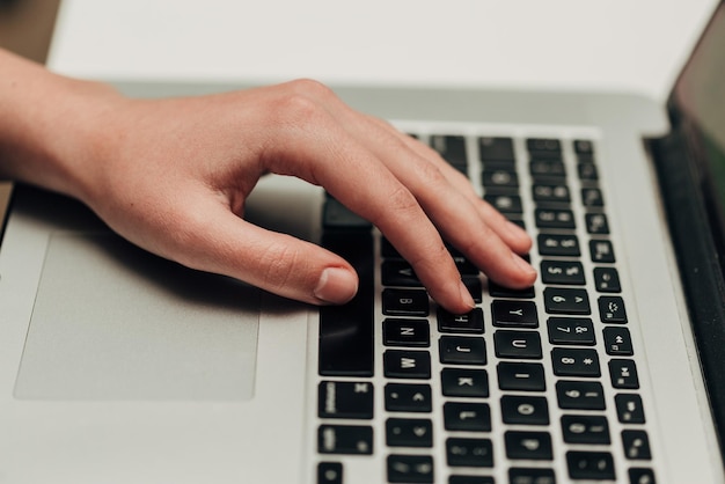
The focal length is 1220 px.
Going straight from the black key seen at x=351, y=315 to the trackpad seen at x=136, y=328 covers 3.0 inches.
